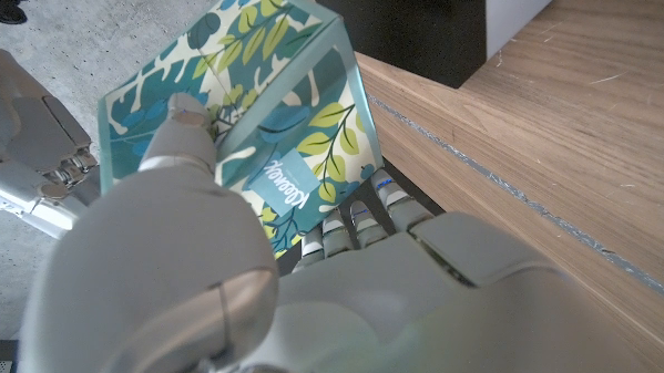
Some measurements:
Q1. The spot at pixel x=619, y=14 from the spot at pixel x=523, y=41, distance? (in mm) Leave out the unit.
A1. 54

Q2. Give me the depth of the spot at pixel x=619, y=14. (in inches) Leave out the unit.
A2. 5.3

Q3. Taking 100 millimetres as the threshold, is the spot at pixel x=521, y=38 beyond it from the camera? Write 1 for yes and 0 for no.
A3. 1

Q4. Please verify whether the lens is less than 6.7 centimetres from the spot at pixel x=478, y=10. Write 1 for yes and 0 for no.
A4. 0

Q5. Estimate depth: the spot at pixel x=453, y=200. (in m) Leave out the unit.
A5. 0.510

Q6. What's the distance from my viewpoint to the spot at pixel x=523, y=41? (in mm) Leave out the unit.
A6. 186

